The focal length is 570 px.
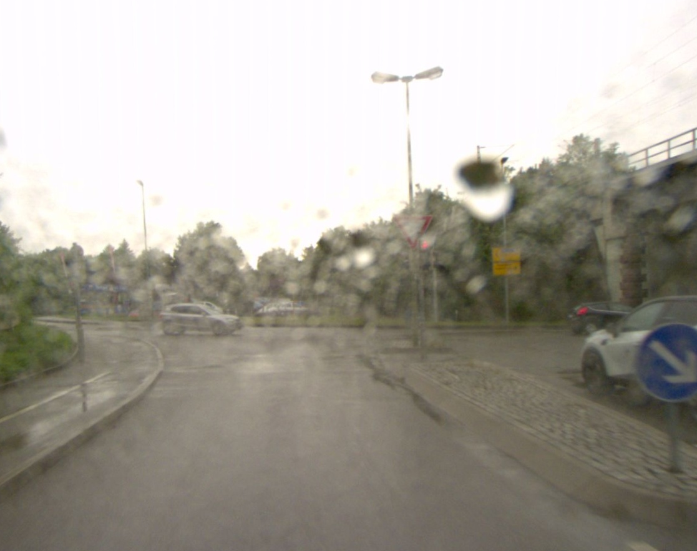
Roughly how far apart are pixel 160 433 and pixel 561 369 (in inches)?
399

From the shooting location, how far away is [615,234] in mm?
38745

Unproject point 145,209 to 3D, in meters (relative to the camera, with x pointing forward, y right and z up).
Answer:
(39.81, -14.83, 4.67)

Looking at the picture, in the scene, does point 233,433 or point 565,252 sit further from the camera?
point 565,252

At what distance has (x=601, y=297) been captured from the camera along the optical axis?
38909mm

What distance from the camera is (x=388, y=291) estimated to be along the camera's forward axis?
41.3 m

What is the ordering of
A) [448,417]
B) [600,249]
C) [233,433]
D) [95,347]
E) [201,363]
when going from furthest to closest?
[600,249] → [95,347] → [201,363] → [448,417] → [233,433]

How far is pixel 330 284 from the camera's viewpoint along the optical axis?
5866cm

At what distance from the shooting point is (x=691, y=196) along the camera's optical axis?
33.4 meters

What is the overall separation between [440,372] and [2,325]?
33.3 ft

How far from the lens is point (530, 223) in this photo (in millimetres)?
41317

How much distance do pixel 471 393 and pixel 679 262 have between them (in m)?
32.7

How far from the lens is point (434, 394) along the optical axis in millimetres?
9636

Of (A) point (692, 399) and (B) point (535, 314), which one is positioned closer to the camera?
(A) point (692, 399)

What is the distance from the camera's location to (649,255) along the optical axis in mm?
37129

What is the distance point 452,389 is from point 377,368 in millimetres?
4365

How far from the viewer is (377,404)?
9572 mm

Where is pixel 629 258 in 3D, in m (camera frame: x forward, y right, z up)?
(37.21, 16.66, 0.84)

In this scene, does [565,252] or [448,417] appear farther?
[565,252]

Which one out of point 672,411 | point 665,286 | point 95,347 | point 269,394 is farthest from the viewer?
point 665,286

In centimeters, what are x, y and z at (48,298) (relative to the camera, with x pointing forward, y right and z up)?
(7192, -4075, -314)

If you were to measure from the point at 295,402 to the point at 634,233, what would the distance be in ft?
108

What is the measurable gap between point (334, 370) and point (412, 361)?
2633 millimetres
